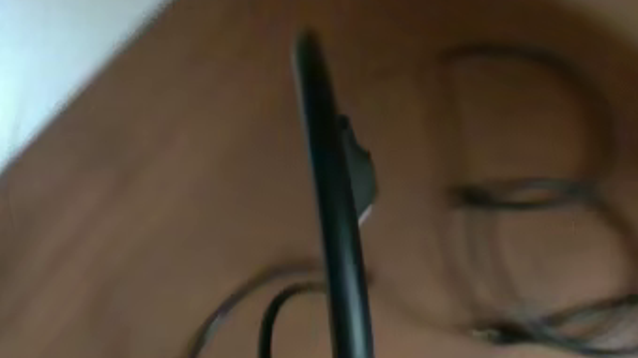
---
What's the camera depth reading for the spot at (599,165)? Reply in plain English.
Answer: Approximately 0.45 meters.
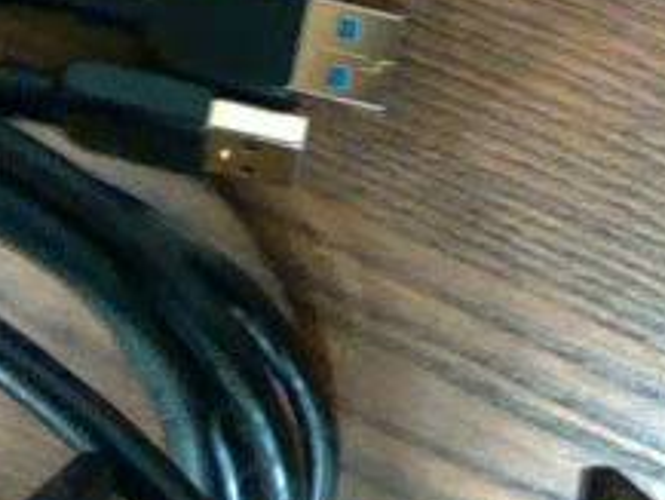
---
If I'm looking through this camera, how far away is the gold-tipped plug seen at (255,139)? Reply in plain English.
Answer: I'd say 0.13 meters.
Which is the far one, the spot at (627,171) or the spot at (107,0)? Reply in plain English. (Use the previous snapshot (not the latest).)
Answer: The spot at (107,0) sits farther back.
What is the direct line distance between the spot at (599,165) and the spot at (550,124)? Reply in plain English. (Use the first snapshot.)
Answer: Around 0.05 meters.
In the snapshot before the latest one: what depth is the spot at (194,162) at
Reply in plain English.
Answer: Estimated at 0.52 meters.
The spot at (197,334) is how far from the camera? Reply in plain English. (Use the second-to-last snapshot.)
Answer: 0.47 meters or so.
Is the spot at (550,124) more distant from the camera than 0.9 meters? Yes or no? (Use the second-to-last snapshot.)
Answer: No.
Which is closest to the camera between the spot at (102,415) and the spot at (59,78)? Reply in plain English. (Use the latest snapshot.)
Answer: The nearer one is the spot at (102,415).
